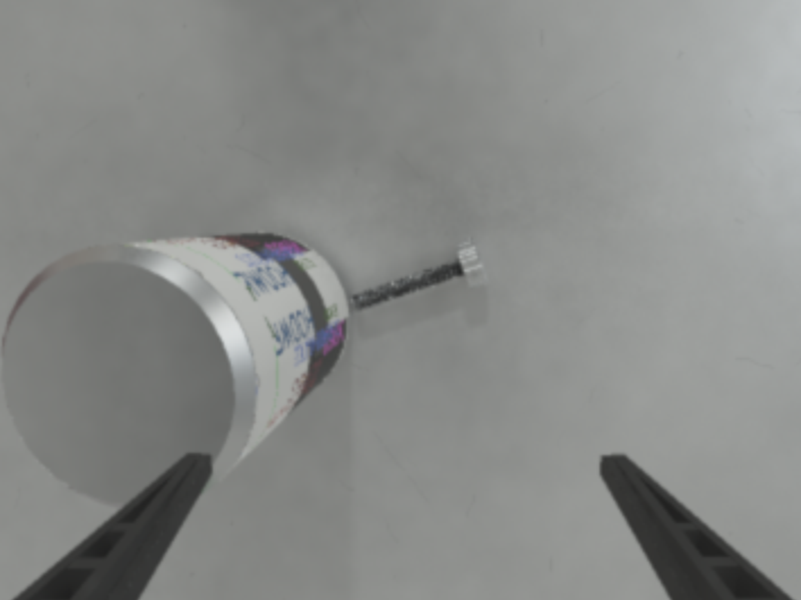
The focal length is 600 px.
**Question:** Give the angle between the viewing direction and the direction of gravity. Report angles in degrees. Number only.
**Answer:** 12

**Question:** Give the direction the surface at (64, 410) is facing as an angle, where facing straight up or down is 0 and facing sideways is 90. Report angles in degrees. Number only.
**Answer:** 0

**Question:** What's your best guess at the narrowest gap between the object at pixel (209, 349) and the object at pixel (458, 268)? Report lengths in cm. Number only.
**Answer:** 0.4

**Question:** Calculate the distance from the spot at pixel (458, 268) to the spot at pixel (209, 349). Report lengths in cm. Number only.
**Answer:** 11.4

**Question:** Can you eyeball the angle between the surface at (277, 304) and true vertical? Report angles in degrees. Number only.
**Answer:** 0

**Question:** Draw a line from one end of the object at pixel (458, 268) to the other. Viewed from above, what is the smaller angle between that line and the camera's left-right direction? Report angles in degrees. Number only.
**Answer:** 20

